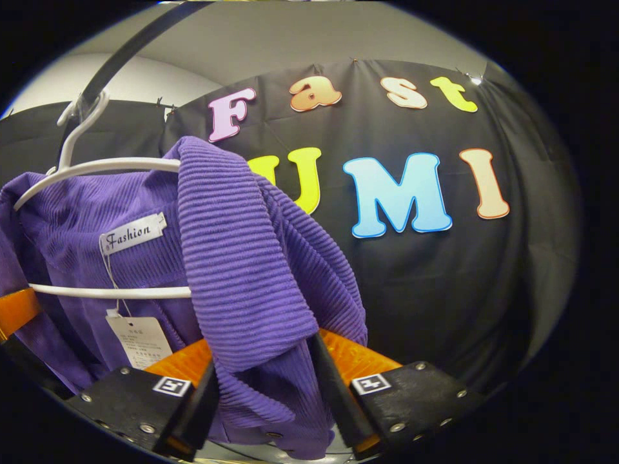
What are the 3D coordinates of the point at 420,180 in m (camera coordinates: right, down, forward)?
(0.413, -0.210, 0.652)

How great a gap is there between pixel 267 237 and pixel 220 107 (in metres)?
1.167

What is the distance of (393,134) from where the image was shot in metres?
0.681

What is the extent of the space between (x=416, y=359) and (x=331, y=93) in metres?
1.447

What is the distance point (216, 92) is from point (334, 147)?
84.2 cm

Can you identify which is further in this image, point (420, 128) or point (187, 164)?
point (420, 128)

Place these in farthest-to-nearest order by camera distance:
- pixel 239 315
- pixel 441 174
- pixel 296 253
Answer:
1. pixel 441 174
2. pixel 296 253
3. pixel 239 315

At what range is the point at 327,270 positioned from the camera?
0.131 meters

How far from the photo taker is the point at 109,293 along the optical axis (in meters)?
0.100

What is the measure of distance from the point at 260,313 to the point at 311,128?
86.4 centimetres

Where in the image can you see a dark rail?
(128,48)

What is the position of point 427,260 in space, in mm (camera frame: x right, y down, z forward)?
(444, 114, 673)

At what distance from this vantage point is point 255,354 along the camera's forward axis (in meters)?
0.078

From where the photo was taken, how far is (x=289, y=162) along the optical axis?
0.798 metres

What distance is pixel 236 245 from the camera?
0.293 ft

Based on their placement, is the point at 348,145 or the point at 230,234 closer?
the point at 230,234

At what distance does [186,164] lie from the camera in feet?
0.290

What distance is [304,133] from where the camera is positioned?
0.773 metres
